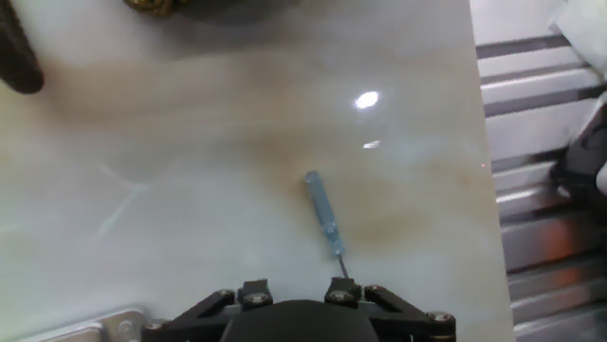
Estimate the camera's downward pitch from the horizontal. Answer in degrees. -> 78
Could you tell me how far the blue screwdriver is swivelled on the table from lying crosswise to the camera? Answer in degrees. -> 70
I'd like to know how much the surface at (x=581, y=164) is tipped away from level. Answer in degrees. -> 88
